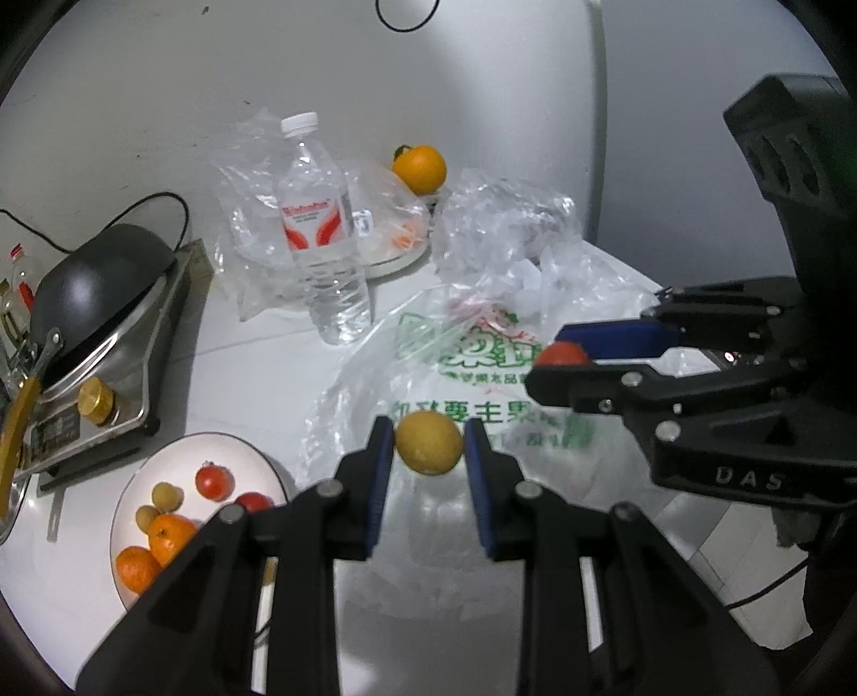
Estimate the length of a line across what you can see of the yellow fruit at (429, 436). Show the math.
True span ~ 2.4 cm
Edges: (429, 410), (429, 475)
Apparent span = 475 - 410 = 65 px
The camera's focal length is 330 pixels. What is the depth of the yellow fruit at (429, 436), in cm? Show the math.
Depth = focal length * true span / apparent span = 330 * 2.4 / 65 = 12.2 cm
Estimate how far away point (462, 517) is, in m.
0.188
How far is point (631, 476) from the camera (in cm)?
18.9
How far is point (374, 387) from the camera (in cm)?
25.1
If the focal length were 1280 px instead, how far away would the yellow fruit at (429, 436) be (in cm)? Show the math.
Depth = focal length * true span / apparent span = 1280 * 2.4 / 65 = 47.3 cm
